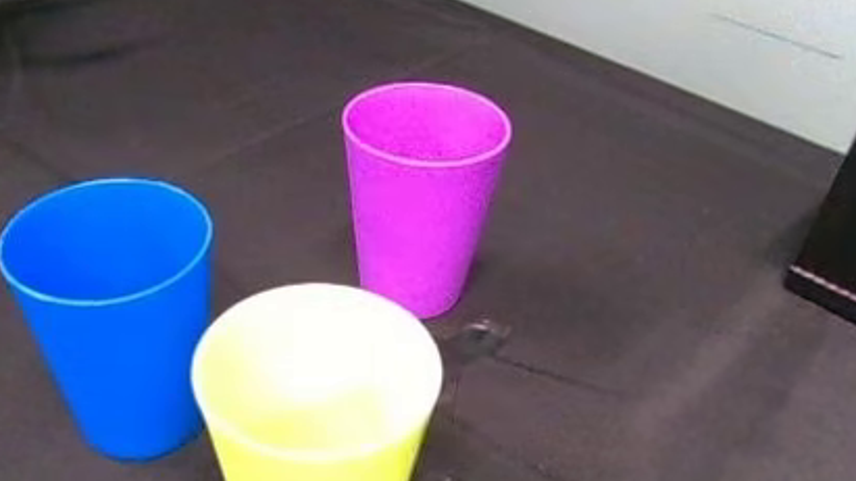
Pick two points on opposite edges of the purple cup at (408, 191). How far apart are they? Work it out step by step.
True span ≈ 5.5 cm
Opposite edges: (348, 173), (483, 215)
Apparent span = √((483 - 348)² + (215 - 173)²) = 141 px
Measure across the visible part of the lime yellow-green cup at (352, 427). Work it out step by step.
True span ≈ 5.7 cm
Opposite edges: (223, 472), (436, 399)
Apparent span = √((436 - 223)² + (472 - 399)²) = 225 px
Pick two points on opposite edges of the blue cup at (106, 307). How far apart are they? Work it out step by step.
True span ≈ 9.3 cm
Opposite edges: (106, 180), (106, 454)
Apparent span = 454 - 180 = 274 px
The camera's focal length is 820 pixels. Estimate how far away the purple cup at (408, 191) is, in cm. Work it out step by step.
Distance from the camera = focal length × true span / apparent span = 820 × 5.5 / 141 = 32.0 cm
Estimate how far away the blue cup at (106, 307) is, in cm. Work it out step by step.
Distance from the camera = focal length × true span / apparent span = 820 × 9.3 / 274 = 27.8 cm
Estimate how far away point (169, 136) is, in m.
0.454
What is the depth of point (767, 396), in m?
0.325
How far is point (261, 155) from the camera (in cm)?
44.4
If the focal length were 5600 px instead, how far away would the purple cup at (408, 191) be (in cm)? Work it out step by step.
Distance from the camera = focal length × true span / apparent span = 5600 × 5.5 / 141 = 218.4 cm
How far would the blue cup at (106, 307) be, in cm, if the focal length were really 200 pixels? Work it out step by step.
Distance from the camera = focal length × true span / apparent span = 200 × 9.3 / 274 = 6.8 cm
